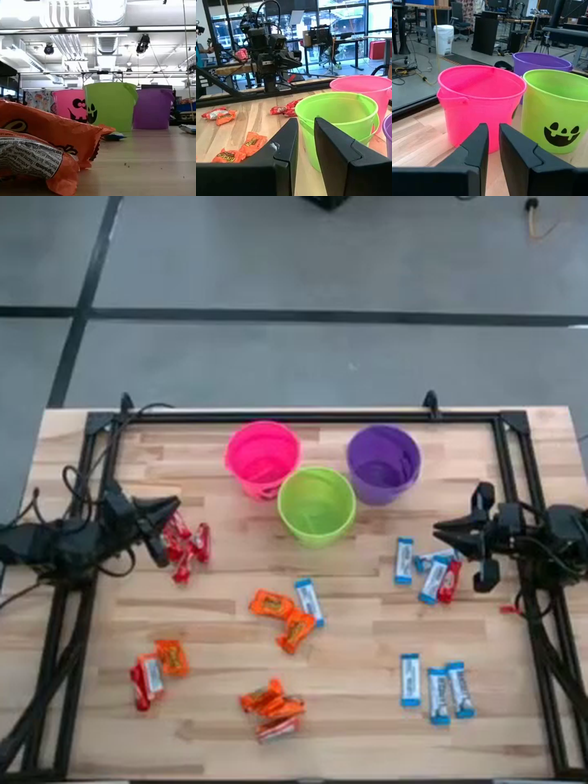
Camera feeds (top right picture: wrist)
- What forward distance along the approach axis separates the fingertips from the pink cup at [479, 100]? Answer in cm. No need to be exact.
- 12 centimetres
